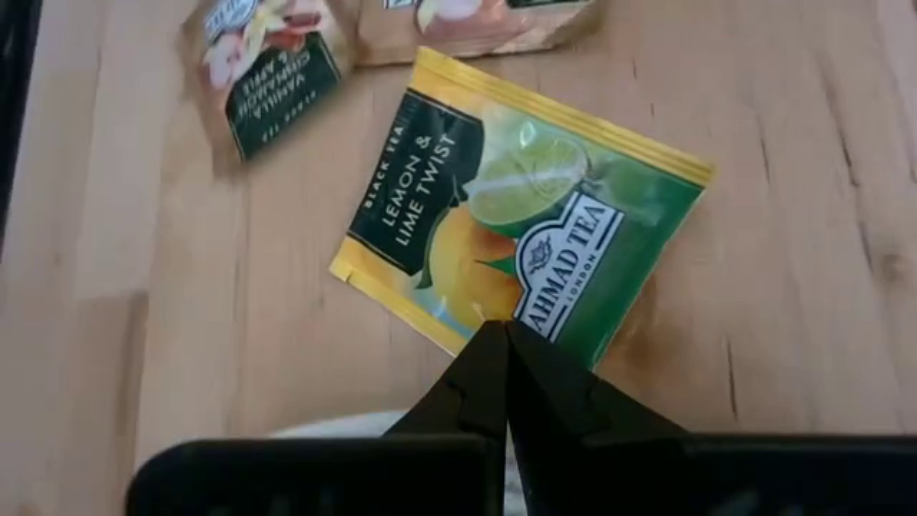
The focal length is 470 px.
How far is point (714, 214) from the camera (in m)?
0.090
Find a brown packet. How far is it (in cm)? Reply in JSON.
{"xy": [466, 27], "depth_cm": 11.7}
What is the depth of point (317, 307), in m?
0.116
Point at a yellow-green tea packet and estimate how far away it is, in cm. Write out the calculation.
Position in the image: (526, 205)
Edges: (373, 172), (642, 283)
Size in pixels = sqrt((642 - 373)**2 + (283 - 172)**2) = 291 px
True size ~ 6.8 cm
Distance = focal length * true size / size in pixels = 470 * 6.8 / 291 = 11.0 cm
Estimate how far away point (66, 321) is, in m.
0.143
